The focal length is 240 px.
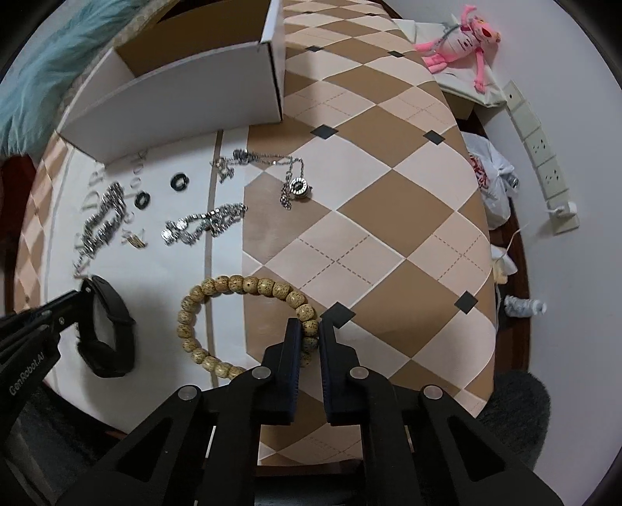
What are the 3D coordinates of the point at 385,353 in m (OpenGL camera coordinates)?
(0.044, -0.051, -0.126)

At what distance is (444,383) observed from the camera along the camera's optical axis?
0.399 ft

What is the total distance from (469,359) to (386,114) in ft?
0.598

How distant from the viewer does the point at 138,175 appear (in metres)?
0.147

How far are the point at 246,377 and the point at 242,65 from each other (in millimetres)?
147

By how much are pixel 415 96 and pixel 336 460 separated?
0.913ft

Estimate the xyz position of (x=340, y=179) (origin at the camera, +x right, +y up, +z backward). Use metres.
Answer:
(0.019, 0.052, -0.141)

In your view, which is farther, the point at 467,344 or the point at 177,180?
the point at 177,180

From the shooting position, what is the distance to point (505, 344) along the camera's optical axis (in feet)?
1.690

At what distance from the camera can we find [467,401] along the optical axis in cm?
11.8

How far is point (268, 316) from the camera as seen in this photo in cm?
13.1

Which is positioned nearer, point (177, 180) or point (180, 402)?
point (180, 402)

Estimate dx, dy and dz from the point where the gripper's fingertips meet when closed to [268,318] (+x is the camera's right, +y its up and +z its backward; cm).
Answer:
(-2.4, 0.6, -0.2)

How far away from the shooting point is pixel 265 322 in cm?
13.1

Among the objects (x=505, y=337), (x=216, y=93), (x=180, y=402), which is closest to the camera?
(x=180, y=402)

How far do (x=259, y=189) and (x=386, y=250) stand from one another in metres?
0.085

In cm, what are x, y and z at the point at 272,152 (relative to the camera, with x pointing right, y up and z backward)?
(-2.4, 7.4, -14.5)

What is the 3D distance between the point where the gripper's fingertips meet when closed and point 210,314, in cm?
6.0

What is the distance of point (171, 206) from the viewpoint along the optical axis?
142mm

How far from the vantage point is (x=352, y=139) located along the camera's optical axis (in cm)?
14.5

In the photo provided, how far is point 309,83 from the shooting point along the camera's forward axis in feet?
0.506

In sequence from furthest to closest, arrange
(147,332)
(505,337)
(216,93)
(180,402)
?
(505,337), (147,332), (216,93), (180,402)

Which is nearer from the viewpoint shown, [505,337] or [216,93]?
[216,93]

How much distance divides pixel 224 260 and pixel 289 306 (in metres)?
0.047

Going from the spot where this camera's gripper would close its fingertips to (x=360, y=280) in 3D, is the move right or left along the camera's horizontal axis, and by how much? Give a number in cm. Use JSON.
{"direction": "right", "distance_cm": 2.8}

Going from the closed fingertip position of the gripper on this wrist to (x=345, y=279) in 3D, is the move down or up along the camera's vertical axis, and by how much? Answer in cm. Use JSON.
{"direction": "up", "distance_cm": 2.8}

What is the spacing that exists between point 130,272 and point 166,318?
0.046 m
